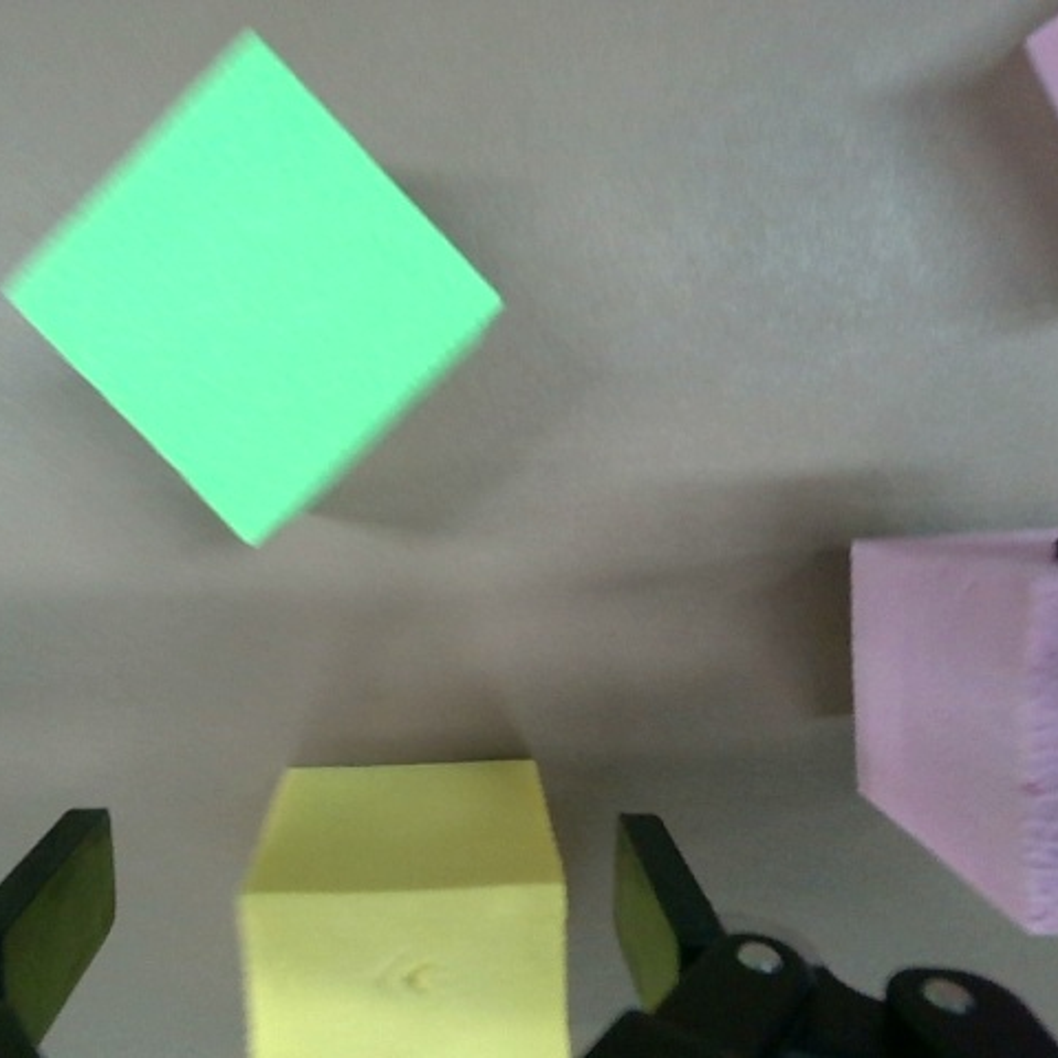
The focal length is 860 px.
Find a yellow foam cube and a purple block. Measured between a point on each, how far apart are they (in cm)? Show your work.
Yellow foam cube: pixel (402, 904), depth: about 15.5 cm
Purple block: pixel (979, 638), depth: about 14.5 cm
Gap in the image plane: about 11.1 cm
Depth gap = 15.5 - 14.5 = 1.0 cm
Straight-line distance = sqrt(gap in the image plane^2 + depth gap^2) = sqrt(11.1^2 + 1.0^2) = 11.1 cm
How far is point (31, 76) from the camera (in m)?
0.194
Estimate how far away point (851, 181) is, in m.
0.193
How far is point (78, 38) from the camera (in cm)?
19.3
